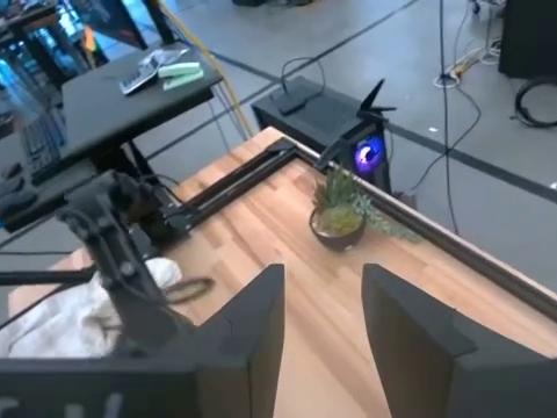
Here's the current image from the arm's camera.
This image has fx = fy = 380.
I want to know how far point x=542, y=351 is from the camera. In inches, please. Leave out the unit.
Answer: 18.9
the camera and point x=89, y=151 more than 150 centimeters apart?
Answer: no
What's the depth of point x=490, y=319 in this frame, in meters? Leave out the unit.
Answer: 0.528
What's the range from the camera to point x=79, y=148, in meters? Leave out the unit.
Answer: 1.023
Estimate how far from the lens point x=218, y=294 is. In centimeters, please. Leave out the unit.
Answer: 70.5
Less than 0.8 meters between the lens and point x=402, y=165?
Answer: no
